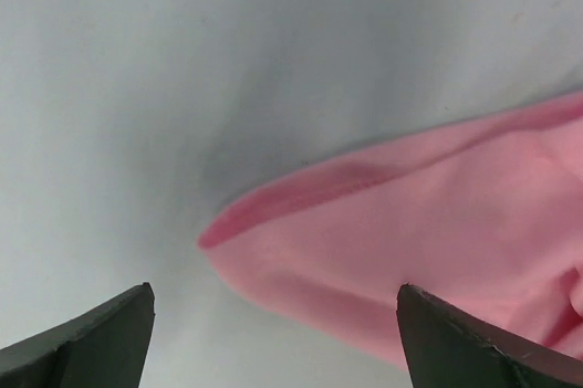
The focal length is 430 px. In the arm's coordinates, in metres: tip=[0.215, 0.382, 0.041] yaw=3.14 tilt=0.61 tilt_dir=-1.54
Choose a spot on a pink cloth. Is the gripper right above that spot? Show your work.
Pink cloth: pixel (496, 212)
Where the gripper would land: (275, 283)
Offset right in the image ~ 0.080 m
Offset up in the image ~ 0.025 m
Image right, in the arm's axes = (cos(yaw), sin(yaw)) = (cos(3.14), sin(3.14)) = (-1.000, 0.002)
Image up, in the arm's axes = (-sin(yaw), cos(yaw)) = (-0.002, -1.000)
Move = offset right * image right + offset up * image up = 0.080 * (-1.000, 0.002) + 0.025 * (-0.002, -1.000) = (-0.080, -0.025) m
Goal = tip + move = (0.215, 0.382) + (-0.080, -0.025) = (0.135, 0.357) m
Distance to move = sqrt((-0.080)**2 + (-0.025)**2) = 0.084 m
Lined up (within 0.02 m)? 0.084 >= 0.02, so no
